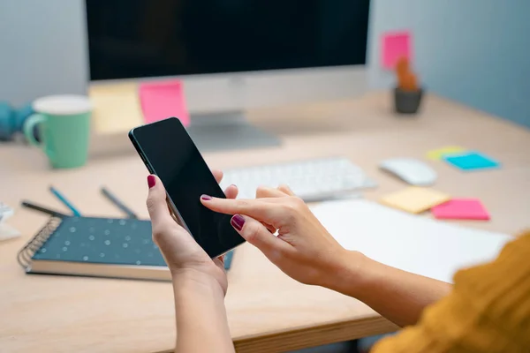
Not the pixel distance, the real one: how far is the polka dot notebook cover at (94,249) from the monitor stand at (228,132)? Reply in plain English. Looks like 0.46m.
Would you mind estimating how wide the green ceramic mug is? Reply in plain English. About 0.09m.
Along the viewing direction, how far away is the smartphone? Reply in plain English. Close to 1.01m.
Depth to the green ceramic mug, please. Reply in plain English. It's about 1.27m away.
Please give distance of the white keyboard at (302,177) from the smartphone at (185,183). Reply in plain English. I'd say 0.27m.
